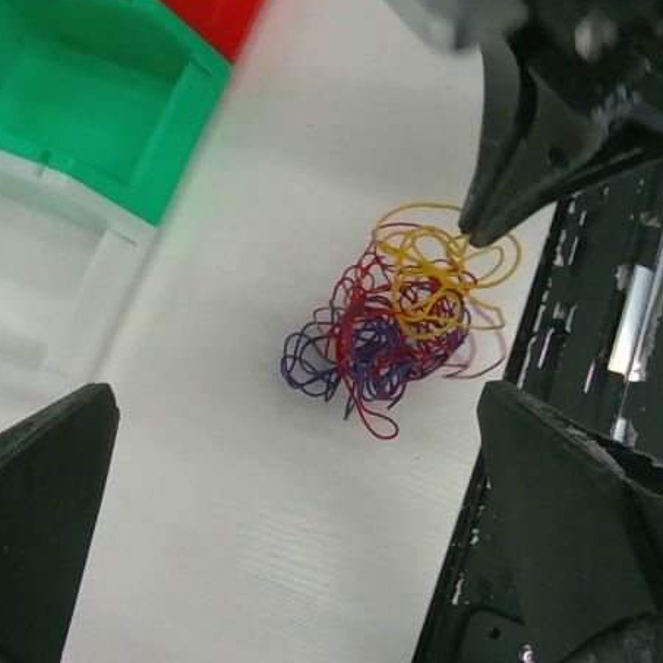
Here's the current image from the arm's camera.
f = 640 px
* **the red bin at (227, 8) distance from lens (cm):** 41.2
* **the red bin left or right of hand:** left
